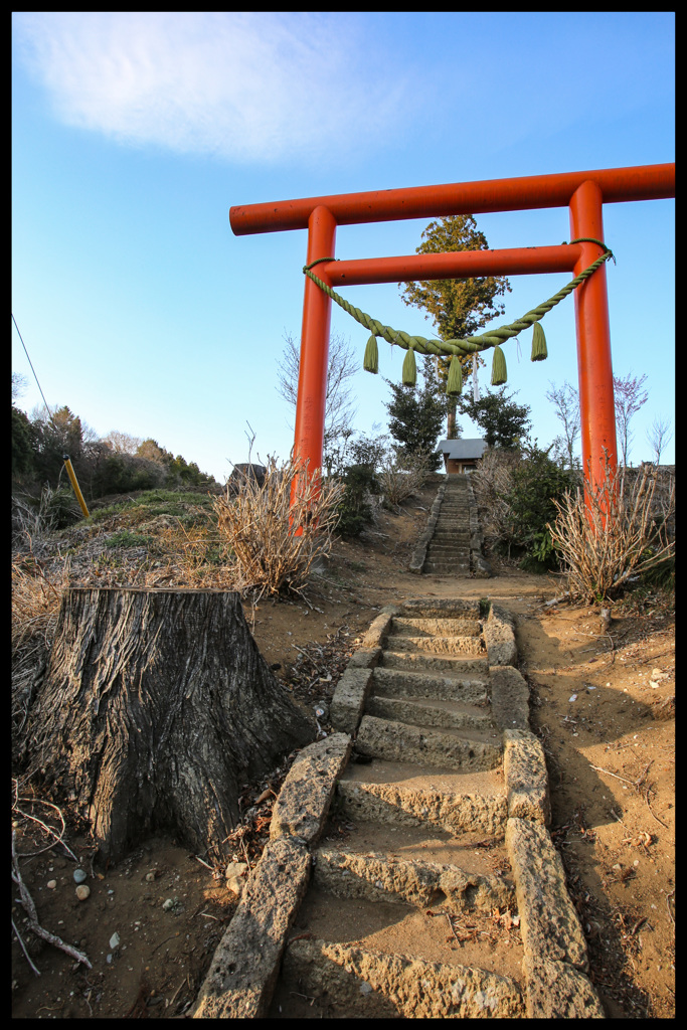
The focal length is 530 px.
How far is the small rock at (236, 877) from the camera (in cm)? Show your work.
Edges: (244, 862), (236, 896)
Physical size ≈ 15.1 cm
Size in the image = sqrt((244 - 236)^2 + (896 - 862)^2) = 35 px
Depth = focal length * physical size / size in the image = 530 * 15.1 / 35 = 228.7 cm
